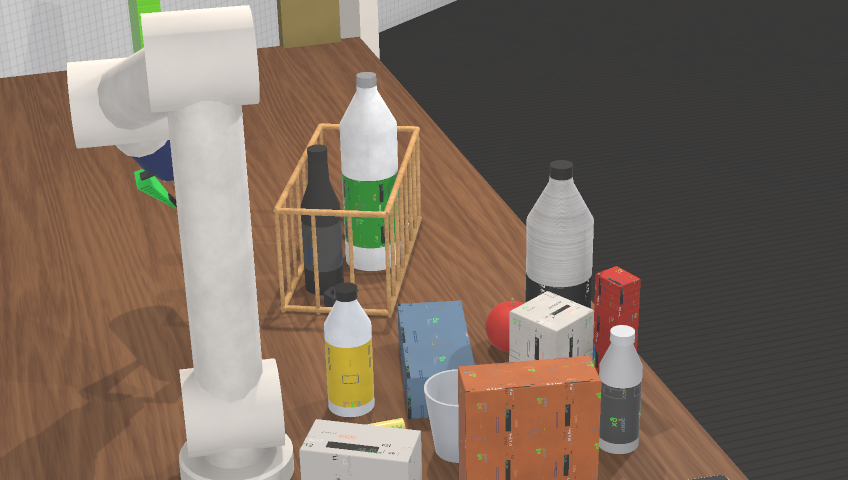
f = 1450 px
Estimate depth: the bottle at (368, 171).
222 centimeters
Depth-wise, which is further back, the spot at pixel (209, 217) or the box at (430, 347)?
The box at (430, 347)
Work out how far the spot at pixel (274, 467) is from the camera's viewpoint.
176 centimeters
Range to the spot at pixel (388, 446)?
171 centimeters
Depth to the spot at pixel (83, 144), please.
179 centimeters
